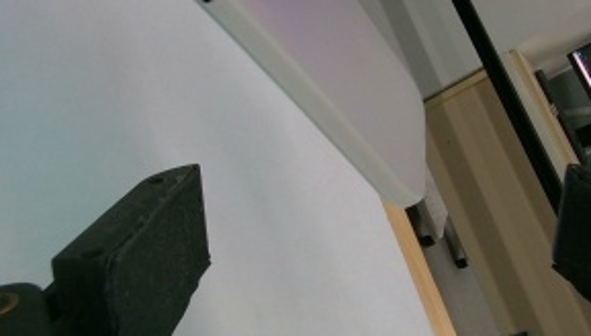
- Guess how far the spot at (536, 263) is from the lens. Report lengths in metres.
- About 1.275 metres from the camera.
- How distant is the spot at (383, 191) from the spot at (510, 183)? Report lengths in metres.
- Looks like 1.329 metres.
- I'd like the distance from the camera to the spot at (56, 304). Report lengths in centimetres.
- I'd say 7.0 centimetres.
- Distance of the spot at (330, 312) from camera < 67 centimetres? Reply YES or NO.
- YES.
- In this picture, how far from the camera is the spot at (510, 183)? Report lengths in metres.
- Somewhere near 1.314 metres.
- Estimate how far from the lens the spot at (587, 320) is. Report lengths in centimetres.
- Approximately 119.3 centimetres.
